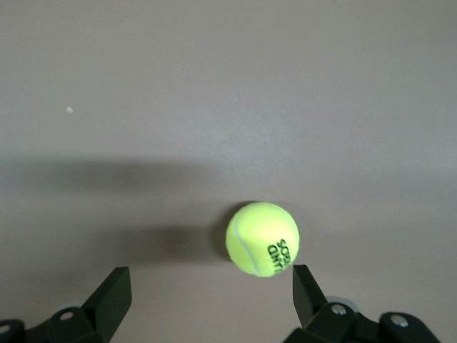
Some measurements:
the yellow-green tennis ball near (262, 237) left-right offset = Right: 38mm.
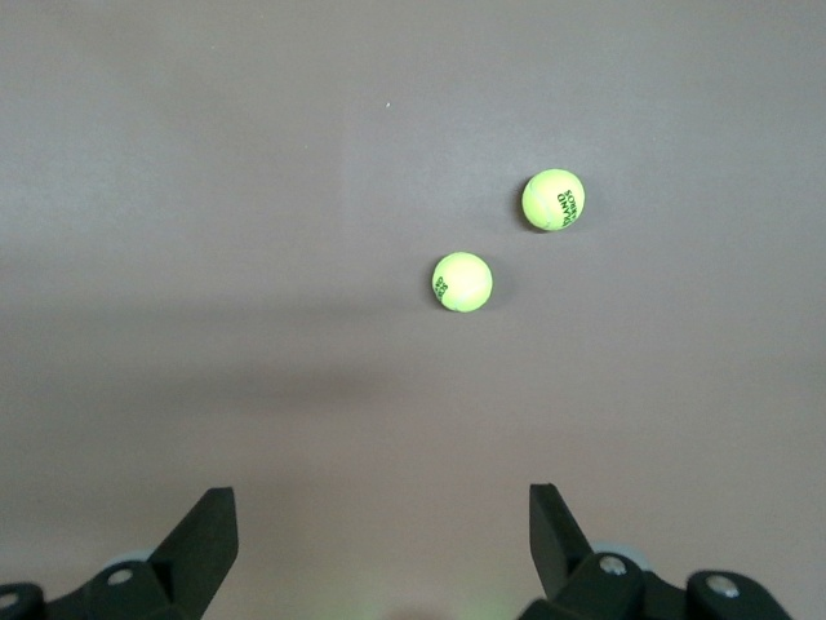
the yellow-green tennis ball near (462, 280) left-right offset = Right: 66mm.
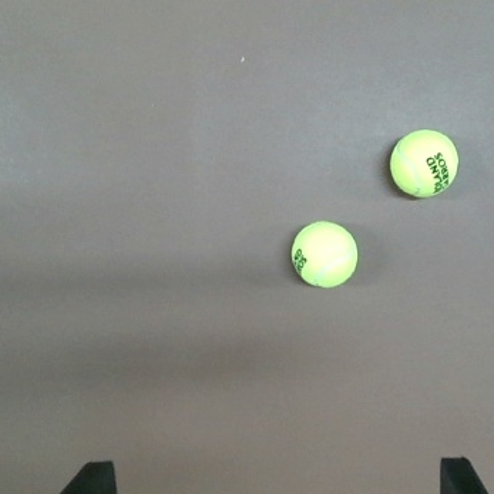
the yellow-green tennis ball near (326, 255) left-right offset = Right: 26mm.
